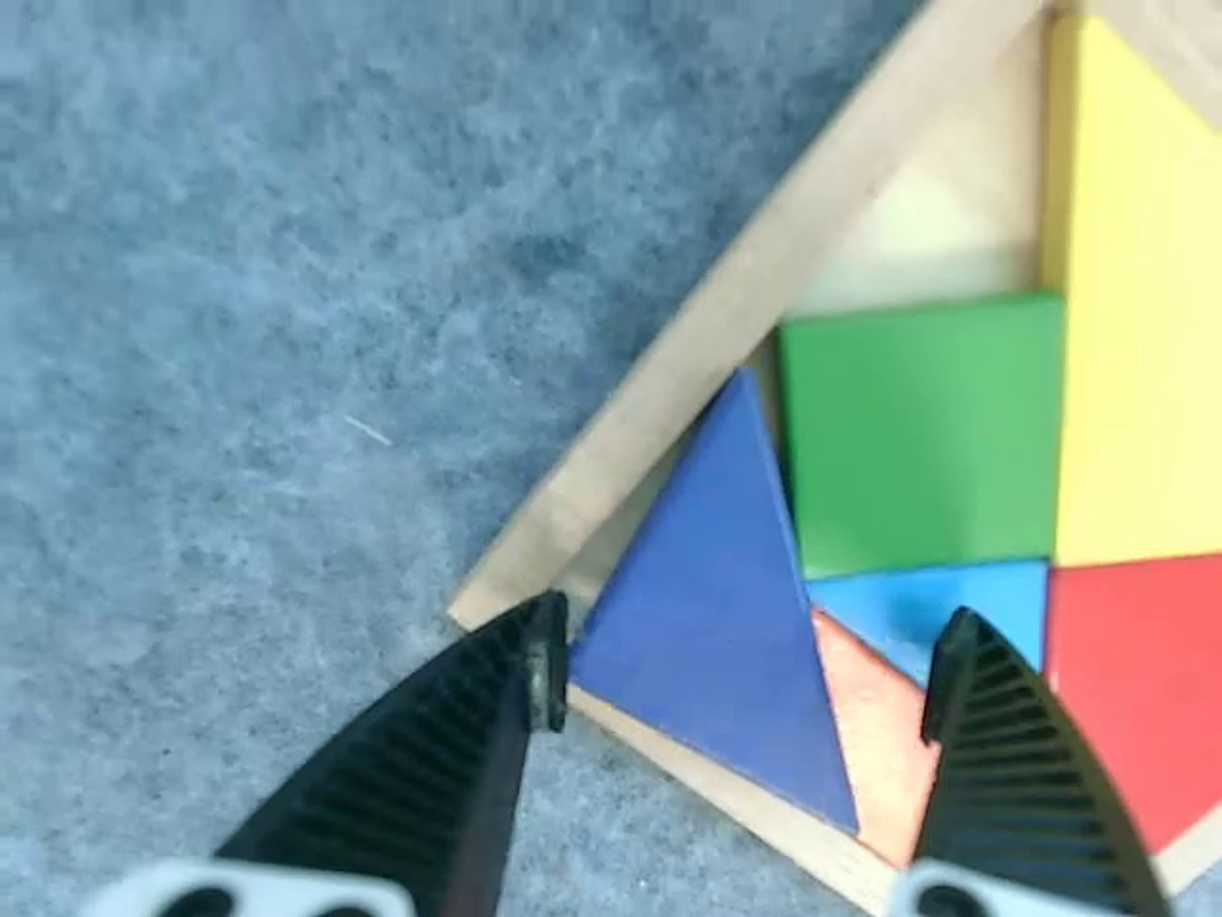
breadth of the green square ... 3 centimetres
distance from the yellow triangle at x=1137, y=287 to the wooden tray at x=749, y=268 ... 5 centimetres
